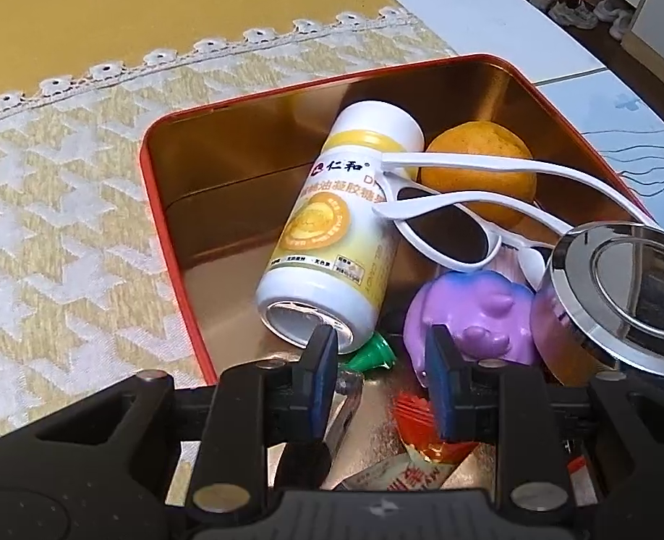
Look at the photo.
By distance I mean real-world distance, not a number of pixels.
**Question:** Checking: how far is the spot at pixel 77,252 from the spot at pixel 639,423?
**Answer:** 23.9 centimeters

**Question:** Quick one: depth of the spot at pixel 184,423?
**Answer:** 9.8 centimeters

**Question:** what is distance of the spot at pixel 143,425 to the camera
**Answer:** 8.1 centimeters

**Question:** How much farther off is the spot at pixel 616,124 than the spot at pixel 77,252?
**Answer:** 9.5 centimeters

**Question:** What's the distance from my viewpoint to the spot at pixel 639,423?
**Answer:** 7.3 centimeters

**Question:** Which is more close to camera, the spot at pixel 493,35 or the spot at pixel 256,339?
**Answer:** the spot at pixel 256,339

